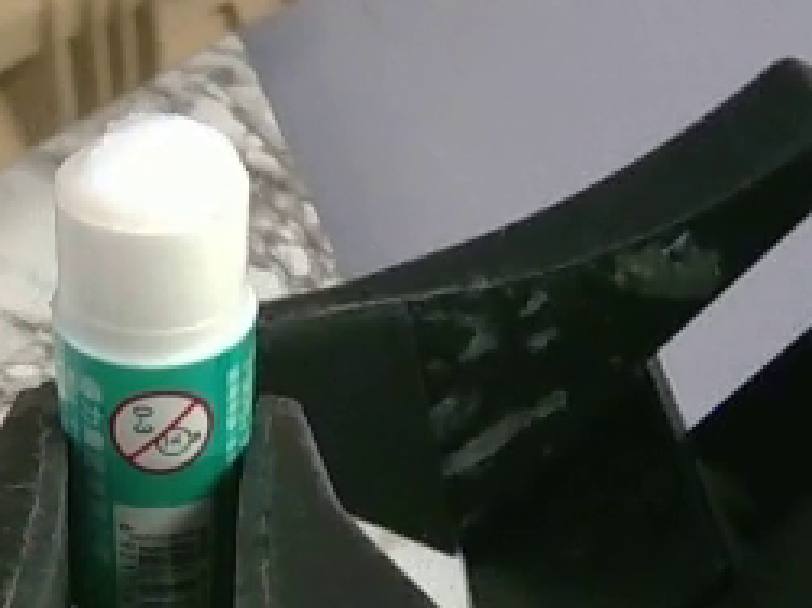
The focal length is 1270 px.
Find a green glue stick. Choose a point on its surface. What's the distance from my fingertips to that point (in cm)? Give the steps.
Where the fingertips would meet: at (173, 425), depth: about 14.9 cm
Green glue stick: at (147, 444), depth: about 11.8 cm
Forward = object depth - fingertip depth = 11.8 - 14.9 = -3.1 cm
Right of the fingertips: about -0.1 cm
Down from the fingertips: about -0.2 cm
Total distance = sqrt(forward^2 + right^2 + down^2) = sqrt((-3.1)^2 + (-0.1)^2 + (-0.2)^2) = 3.1 cm
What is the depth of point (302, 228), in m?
0.82
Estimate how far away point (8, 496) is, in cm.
10.5
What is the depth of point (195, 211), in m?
0.11
